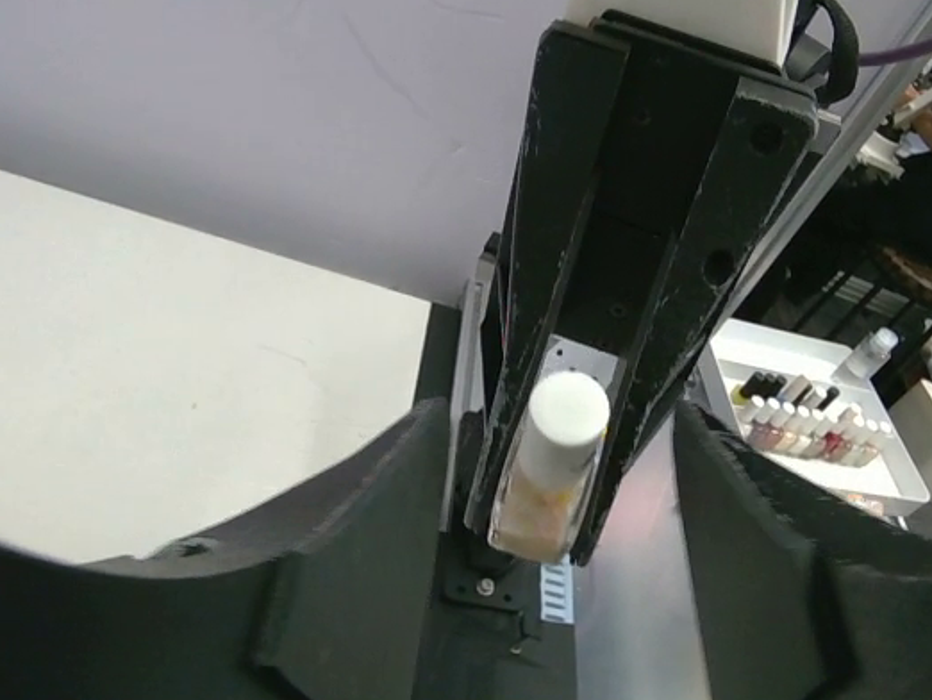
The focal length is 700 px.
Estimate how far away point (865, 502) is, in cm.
77.1
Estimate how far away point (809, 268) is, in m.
2.15
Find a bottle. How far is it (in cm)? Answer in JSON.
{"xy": [866, 359], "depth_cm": 94.4}
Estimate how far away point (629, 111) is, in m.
0.19
